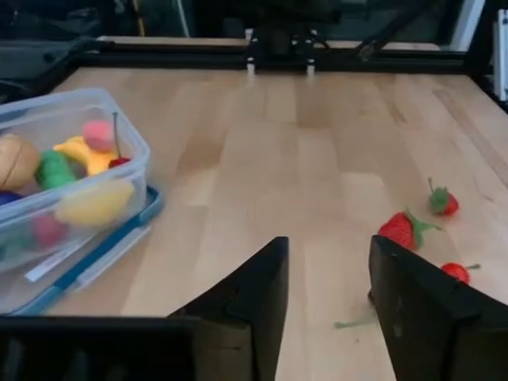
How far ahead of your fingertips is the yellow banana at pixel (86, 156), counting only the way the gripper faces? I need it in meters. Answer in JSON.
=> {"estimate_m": 0.223}
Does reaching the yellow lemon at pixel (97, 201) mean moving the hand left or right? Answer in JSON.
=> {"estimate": "left"}
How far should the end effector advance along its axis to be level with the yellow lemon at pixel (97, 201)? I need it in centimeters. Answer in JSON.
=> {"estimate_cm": 15.7}
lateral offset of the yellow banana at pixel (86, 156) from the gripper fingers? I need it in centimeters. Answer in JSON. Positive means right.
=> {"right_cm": -21.1}
